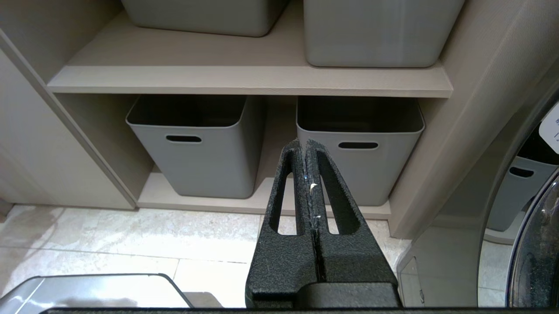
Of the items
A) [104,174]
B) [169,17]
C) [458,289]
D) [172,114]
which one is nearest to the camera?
[458,289]

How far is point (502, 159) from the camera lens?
13.38 inches

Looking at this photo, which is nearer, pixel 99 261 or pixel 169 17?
pixel 169 17

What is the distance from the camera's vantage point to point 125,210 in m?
0.827

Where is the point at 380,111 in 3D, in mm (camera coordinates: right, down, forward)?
(275, -123, 785)

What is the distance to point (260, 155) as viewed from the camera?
0.867m

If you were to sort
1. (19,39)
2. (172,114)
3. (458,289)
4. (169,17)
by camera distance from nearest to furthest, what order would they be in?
(458,289), (19,39), (169,17), (172,114)

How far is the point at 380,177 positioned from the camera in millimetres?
652

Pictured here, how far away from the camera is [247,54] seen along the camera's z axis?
0.548m

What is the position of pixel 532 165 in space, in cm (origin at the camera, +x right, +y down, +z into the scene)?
(34.4, 1.3, 38.4)

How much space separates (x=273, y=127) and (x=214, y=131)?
398mm

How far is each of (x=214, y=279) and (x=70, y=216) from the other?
0.489 meters

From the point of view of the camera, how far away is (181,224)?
31.23 inches

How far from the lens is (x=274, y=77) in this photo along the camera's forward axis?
1.620 ft

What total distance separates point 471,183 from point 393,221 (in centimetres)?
35.5

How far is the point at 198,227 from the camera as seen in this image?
0.785 m

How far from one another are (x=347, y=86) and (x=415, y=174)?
26.1cm

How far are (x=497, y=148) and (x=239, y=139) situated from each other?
447mm

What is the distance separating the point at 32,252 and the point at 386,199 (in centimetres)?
96.1

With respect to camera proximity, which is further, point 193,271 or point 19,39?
point 193,271

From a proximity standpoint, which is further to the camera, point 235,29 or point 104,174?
point 104,174

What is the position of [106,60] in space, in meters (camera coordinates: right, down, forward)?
(-0.348, -0.190, 0.557)

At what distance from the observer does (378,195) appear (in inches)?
28.08
